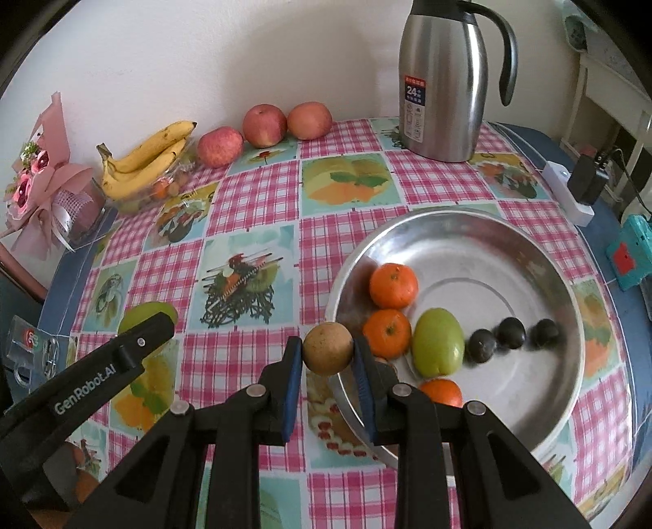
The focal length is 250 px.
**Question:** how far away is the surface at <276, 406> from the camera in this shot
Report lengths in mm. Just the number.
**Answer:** 74

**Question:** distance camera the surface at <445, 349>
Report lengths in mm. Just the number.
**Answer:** 151

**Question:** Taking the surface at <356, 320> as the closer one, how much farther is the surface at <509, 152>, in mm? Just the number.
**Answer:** 108

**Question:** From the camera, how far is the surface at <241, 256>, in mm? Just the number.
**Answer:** 265

